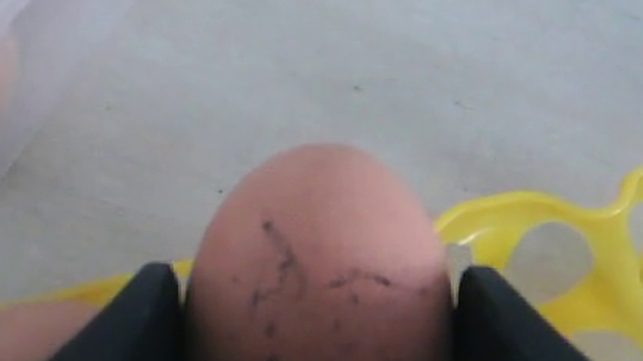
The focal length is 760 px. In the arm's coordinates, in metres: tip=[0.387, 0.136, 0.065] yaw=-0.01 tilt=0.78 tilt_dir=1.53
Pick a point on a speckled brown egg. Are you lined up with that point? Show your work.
Speckled brown egg: at (318, 336)
Going straight down, the gripper lands at: (318, 318)
Gap right in the picture ≈ -0.002 m
Gap up in the picture ≈ -0.005 m
Picture right, in the arm's axes = (cos(yaw), sin(yaw)) = (cos(-0.01), sin(-0.01)) = (1.000, -0.010)
Picture up, in the arm's axes = (-sin(yaw), cos(yaw)) = (0.010, 1.000)
Move = gap right × picture right + gap up × picture up = -0.002 × (1.000, -0.010) + (-0.005) × (0.010, 1.000) = (-0.002, -0.005) m
Target = tip + move = (0.387, 0.136) + (-0.002, -0.005) = (0.385, 0.131) m
Length of the move = √((-0.002)² + (-0.005)²) = 0.005 m
Lined up (within 0.02 m)? 0.005 < 0.02, so yes
